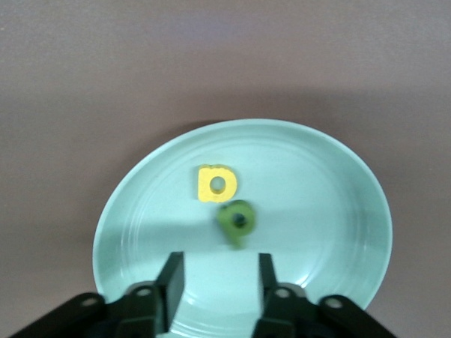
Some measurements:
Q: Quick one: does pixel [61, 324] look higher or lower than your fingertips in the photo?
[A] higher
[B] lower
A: B
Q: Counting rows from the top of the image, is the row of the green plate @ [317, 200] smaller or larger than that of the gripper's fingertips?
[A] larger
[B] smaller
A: B
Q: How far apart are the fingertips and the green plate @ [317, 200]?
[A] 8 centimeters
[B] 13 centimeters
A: A
